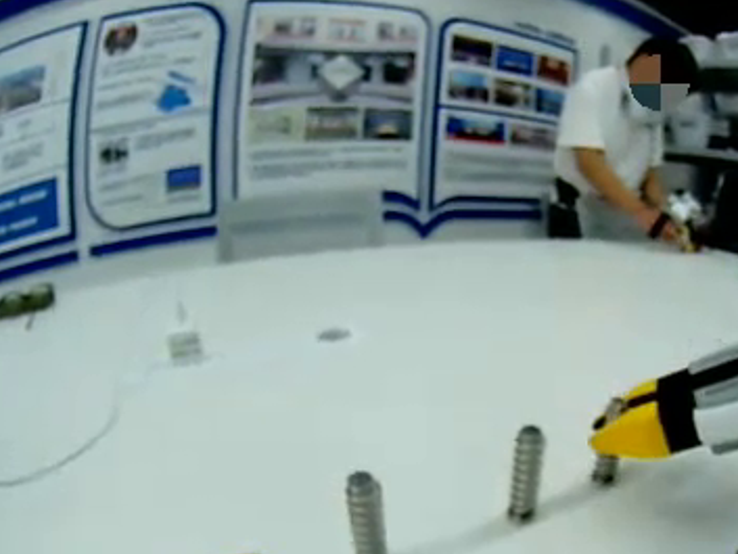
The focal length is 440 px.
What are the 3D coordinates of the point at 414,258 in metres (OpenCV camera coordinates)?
(0.100, -0.041, 0.978)

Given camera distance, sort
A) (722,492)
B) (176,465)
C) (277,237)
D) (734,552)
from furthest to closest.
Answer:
(277,237)
(176,465)
(722,492)
(734,552)

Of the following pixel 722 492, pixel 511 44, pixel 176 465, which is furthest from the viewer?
pixel 511 44

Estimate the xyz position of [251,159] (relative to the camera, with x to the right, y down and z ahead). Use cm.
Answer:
(-59.1, -57.2, 207.4)

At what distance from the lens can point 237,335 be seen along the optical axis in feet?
1.745

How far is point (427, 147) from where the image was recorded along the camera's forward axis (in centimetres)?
231.8

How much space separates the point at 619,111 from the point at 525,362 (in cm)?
124.3

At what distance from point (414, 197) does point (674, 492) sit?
224.0 cm

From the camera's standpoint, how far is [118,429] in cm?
32.5

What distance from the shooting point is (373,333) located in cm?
51.3

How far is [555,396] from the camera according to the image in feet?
1.110

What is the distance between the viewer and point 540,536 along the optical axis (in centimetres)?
19.0

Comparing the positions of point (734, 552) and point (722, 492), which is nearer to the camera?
point (734, 552)

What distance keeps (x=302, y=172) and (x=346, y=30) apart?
76.6 cm

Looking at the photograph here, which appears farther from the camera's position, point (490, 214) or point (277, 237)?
point (490, 214)

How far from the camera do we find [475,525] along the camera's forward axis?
20.6 cm

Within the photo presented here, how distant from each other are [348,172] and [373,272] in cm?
148.5

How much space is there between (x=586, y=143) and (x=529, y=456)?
1338 millimetres

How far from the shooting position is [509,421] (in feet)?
1.010

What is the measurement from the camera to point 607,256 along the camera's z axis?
104.5 cm

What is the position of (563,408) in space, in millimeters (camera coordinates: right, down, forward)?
(154, 105, 319)

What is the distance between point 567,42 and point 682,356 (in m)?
2.705

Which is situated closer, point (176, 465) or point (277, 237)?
point (176, 465)
